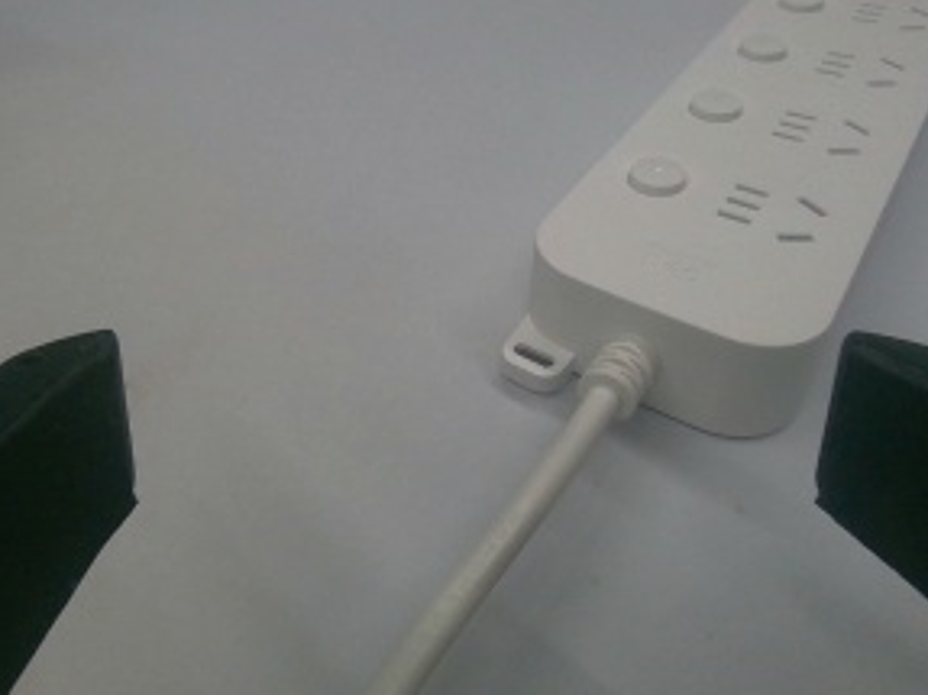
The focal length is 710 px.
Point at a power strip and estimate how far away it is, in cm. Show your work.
Location: (706, 234)
Edge pixels: (625, 138), (864, 245)
Apparent size = √((864 − 625)² + (245 − 138)²) = 262 px
Real size ≈ 6.5 cm
Depth = focal length × real size / apparent size = 710 × 6.5 / 262 = 17.6 cm
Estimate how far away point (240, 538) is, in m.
0.153
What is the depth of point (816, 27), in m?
0.235
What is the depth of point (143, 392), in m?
0.186
